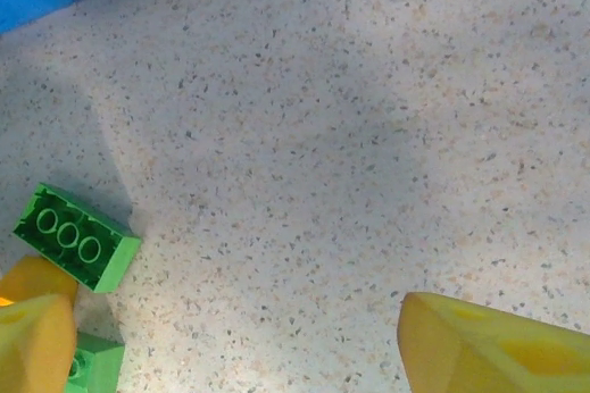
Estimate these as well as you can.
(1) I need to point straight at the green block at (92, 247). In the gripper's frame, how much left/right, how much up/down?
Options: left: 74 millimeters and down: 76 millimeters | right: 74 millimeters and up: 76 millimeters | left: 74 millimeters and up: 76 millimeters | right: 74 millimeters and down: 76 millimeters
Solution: left: 74 millimeters and down: 76 millimeters
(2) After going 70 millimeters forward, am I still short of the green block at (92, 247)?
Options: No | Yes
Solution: Yes
